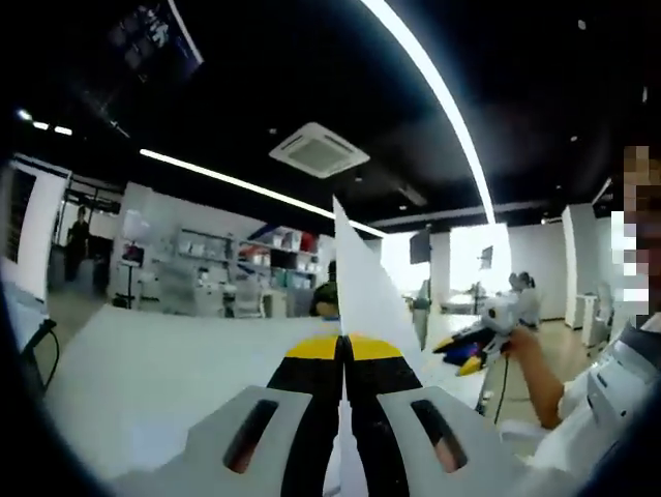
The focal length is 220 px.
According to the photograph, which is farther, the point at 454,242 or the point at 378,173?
the point at 454,242

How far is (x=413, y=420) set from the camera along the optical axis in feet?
0.146

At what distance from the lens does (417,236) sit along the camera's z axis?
2.399m

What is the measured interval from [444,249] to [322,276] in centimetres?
369.2

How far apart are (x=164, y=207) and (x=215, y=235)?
149.3 centimetres

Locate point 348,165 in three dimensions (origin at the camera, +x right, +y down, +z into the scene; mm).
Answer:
(227, -1101, 2746)

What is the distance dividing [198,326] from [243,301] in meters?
2.239

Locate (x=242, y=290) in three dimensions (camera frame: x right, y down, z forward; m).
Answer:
(-1.279, 0.610, 2.964)

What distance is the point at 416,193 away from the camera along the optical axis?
4.191 m

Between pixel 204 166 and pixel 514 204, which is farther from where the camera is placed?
pixel 514 204

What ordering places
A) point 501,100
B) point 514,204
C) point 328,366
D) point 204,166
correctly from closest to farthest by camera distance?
point 328,366 → point 501,100 → point 204,166 → point 514,204

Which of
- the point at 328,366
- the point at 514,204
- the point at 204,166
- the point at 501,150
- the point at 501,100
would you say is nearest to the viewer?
the point at 328,366

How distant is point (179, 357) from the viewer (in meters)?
0.474

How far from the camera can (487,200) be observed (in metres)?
3.713

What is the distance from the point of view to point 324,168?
2.868m

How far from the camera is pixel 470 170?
296.9 centimetres

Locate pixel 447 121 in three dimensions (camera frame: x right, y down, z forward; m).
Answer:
(1.350, -1.477, 1.971)

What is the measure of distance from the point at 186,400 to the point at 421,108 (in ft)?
8.822

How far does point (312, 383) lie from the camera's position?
7.0cm

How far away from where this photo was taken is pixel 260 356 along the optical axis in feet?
2.142

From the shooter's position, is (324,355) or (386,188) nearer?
(324,355)

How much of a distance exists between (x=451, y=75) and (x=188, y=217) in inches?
215.43

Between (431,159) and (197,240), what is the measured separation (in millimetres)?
5043
